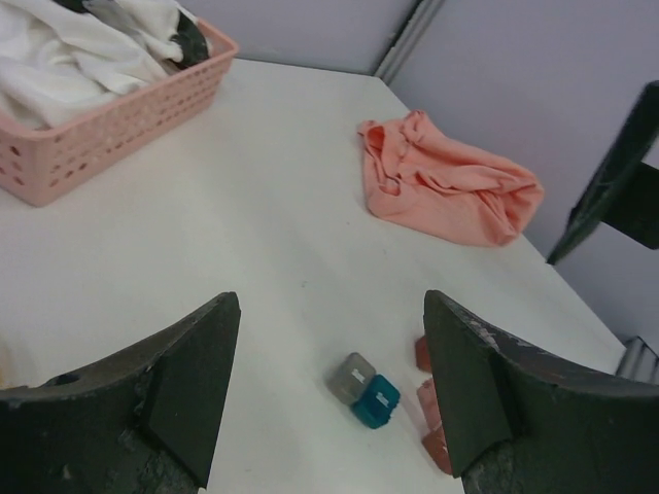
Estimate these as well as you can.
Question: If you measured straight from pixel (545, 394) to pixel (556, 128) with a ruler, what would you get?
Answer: 0.781 m.

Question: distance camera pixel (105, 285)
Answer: 0.307 m.

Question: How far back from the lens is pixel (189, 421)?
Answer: 0.096 m.

